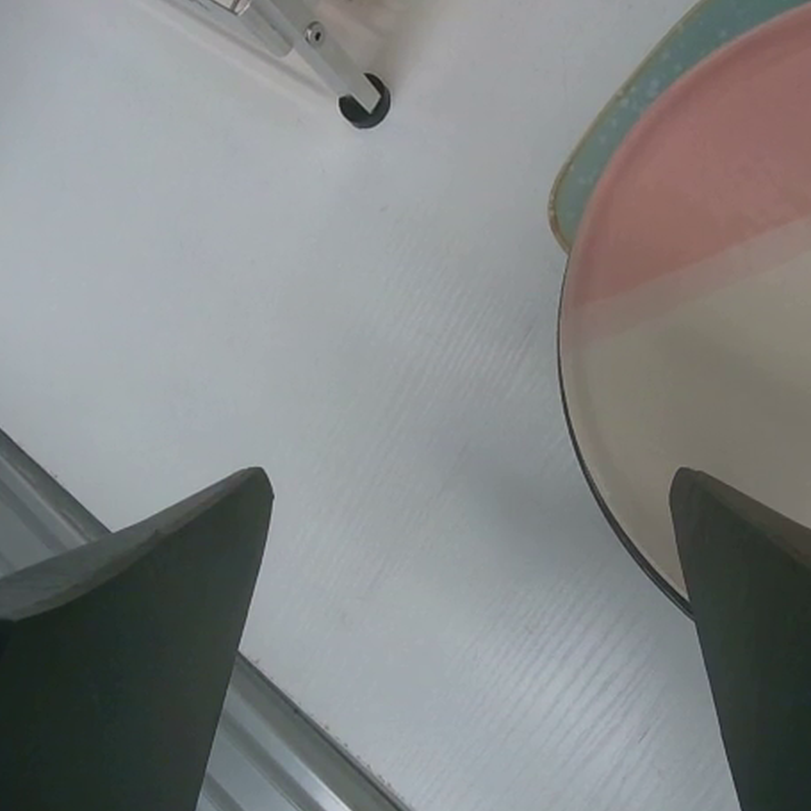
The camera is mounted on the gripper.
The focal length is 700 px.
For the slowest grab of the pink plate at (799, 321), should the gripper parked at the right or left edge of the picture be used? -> left
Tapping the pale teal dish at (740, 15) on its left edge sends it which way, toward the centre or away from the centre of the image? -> away from the centre
